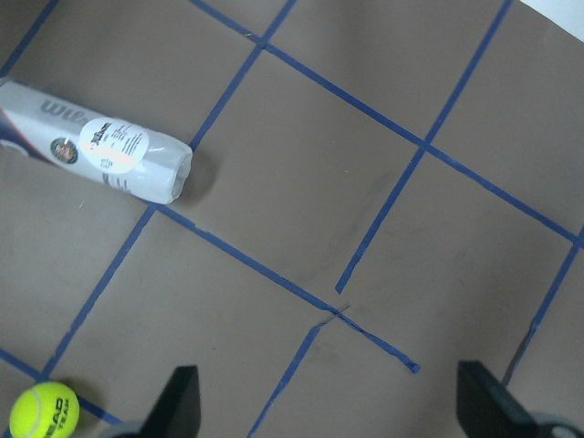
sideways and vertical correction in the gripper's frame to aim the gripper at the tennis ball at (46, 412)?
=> Shift 26.7 cm to the left and 16.6 cm down.
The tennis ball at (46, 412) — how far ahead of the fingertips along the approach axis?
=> About 25.1 cm.
